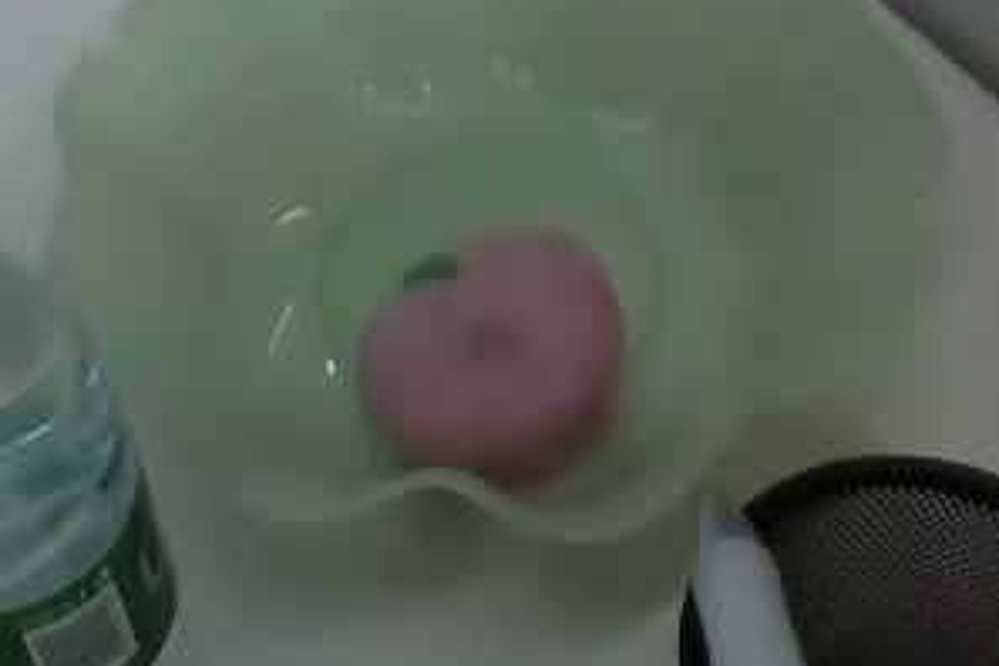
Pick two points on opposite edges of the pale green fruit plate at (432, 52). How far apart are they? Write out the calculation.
True size ≈ 21.3 cm
Edges: (64, 161), (923, 221)
Size in pixels = √((923 − 64)² + (221 − 161)²) = 861 px
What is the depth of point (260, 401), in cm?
51.2
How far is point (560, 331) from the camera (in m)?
0.47
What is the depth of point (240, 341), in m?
0.53
